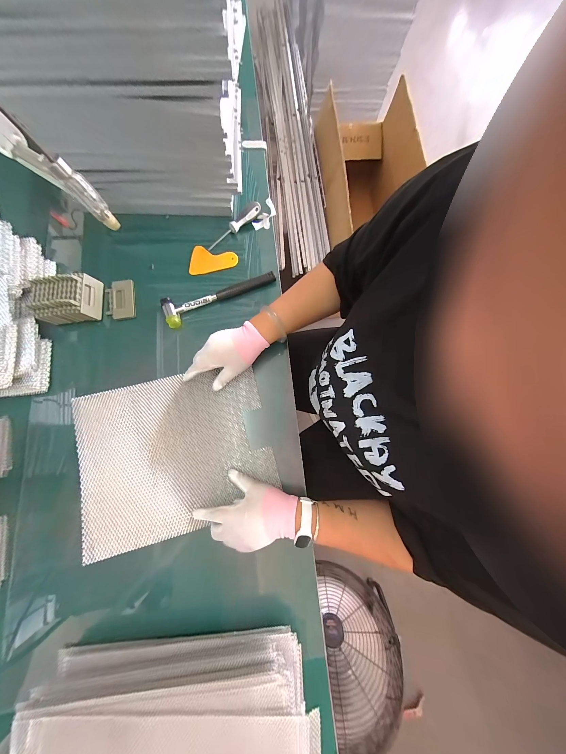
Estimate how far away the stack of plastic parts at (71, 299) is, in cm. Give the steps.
Edge pixels: (28, 301), (103, 296)
True size ≈ 14.9 cm
Size in the image = √((103 - 28)² + (301 - 296)²) = 75 px
Focal length ≈ 240 px
Distance from the camera = focal length · true size / size in the image = 240 · 14.9 / 75 = 47.7 cm
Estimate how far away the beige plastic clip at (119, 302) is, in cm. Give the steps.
Edge pixels: (121, 280), (121, 320)
True size ≈ 8.4 cm
Size in the image = 320 - 280 = 40 px
Distance from the camera = focal length · true size / size in the image = 240 · 8.4 / 40 = 50.4 cm
